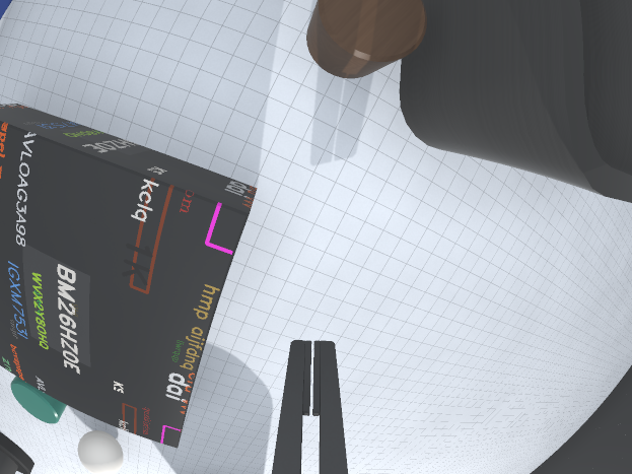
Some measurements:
**From the camera, how far is the box at (106,267), in inches?**
3 inches

**So how far away from us is the cylinder at (364,30) in this picture, in inches?**
3 inches

**When you look at this picture and think about how far things are from the camera, which would you say is nearer, the surface at (489,92) or the ball at (100,453)?**
the surface at (489,92)

**How far back from the lens is the surface at (465,329), in inches?**
7 inches

**From the camera, how far is the surface at (424,312), in inches?**
6 inches

**The surface at (313,320) further away than the surface at (317,199)? Write 1 for yes and 0 for no.**
1

